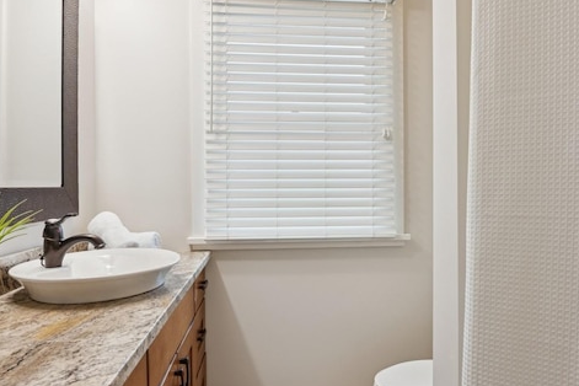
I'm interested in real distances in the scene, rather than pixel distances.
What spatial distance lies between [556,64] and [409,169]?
1335 millimetres

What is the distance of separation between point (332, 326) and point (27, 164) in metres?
1.48

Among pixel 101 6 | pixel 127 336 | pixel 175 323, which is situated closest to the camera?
pixel 127 336

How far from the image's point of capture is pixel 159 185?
170 cm

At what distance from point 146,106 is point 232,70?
0.46 m

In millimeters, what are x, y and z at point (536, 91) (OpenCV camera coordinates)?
(369, -151, 511)

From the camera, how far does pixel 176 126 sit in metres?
1.71

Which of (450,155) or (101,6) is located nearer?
(450,155)

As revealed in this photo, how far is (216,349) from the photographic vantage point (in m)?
1.69

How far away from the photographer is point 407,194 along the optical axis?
5.92ft

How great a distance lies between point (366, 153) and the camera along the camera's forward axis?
5.83ft

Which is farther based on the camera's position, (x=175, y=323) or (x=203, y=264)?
(x=203, y=264)

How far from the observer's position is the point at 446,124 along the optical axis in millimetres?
799

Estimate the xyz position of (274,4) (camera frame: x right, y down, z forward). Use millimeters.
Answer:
(-73, -944, 1735)

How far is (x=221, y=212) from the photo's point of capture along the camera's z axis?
171cm

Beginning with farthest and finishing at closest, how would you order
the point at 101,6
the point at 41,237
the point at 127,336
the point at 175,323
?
1. the point at 101,6
2. the point at 41,237
3. the point at 175,323
4. the point at 127,336

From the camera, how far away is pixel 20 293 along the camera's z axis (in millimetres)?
1003

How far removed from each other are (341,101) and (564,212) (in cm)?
137

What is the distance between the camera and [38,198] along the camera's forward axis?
4.09 ft

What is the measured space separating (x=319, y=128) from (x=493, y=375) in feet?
4.53

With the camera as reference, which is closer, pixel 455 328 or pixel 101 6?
pixel 455 328

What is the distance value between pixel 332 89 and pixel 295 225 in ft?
2.38

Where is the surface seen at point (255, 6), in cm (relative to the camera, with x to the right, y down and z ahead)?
(-17, -93, 173)
